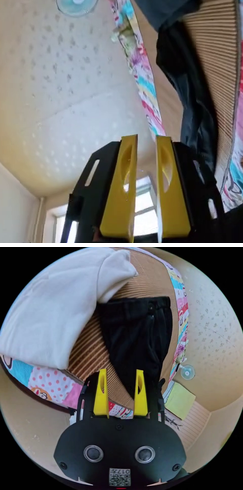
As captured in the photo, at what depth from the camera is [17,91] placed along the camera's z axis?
55.26 inches

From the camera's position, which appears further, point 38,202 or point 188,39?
point 38,202

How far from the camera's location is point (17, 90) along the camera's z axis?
139.9 cm

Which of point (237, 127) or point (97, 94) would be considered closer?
point (237, 127)

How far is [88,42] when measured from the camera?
129.0cm

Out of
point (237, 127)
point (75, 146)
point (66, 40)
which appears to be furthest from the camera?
point (75, 146)

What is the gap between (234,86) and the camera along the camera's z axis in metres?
0.230

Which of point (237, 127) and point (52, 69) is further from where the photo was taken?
point (52, 69)

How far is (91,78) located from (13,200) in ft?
6.188

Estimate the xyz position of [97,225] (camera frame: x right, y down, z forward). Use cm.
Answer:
(-1.2, 4.5, 5.9)

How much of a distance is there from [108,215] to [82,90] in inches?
59.19

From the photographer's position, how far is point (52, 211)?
1.930 meters

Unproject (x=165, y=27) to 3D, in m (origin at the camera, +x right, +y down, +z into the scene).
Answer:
(0.095, -0.226, 0.326)

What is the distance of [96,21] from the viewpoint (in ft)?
3.976

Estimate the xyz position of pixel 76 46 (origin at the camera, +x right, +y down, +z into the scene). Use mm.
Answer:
(-410, -664, 1296)

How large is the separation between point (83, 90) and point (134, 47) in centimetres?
70.8

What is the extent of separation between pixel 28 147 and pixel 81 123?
0.755 m

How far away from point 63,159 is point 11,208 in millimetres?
1031

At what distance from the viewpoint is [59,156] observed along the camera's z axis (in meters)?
1.792

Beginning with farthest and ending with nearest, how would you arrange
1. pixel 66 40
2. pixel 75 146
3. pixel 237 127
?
pixel 75 146, pixel 66 40, pixel 237 127

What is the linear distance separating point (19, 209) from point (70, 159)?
1.097m

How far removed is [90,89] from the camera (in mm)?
1481

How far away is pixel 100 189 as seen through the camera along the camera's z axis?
0.244 feet
